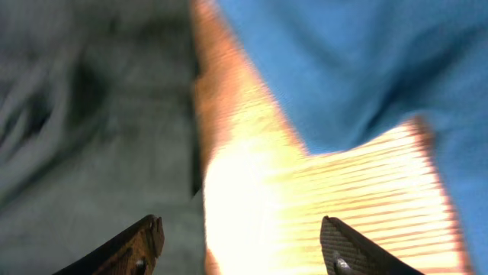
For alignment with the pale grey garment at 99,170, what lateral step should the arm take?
125 mm left
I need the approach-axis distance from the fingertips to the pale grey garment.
111 mm
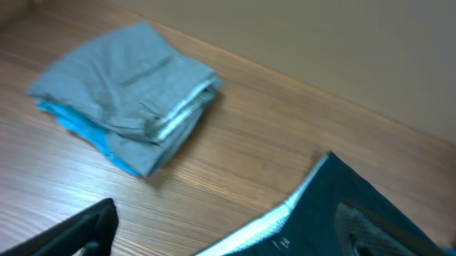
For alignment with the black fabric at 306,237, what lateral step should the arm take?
148 mm right
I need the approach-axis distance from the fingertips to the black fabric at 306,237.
228 mm
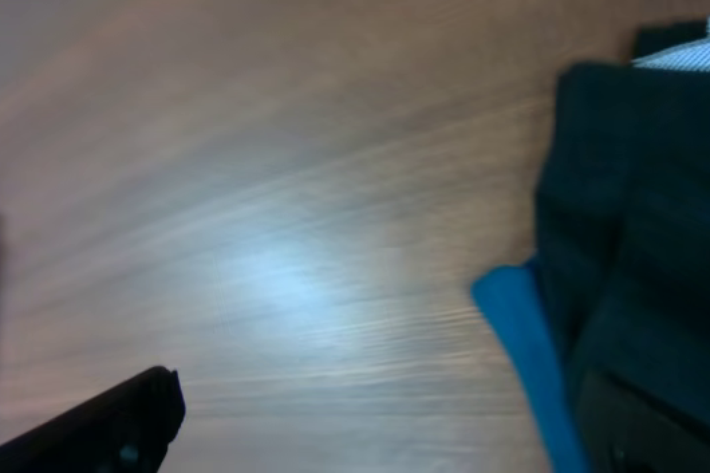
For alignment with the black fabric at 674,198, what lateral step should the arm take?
133 mm right
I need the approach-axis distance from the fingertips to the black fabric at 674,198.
114 mm
